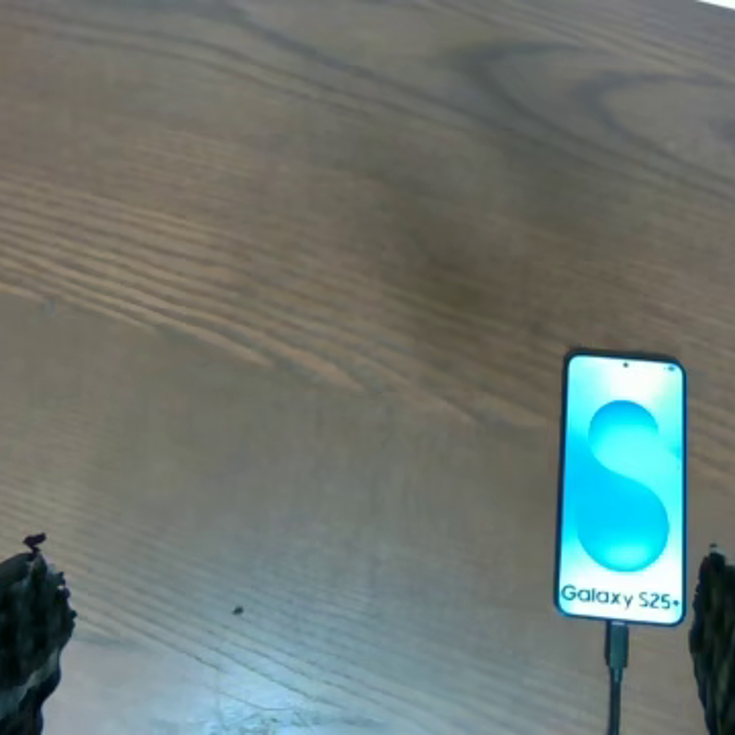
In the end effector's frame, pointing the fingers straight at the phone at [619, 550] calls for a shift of 13.7cm right and 19.6cm down.
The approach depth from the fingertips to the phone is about 23.2cm.
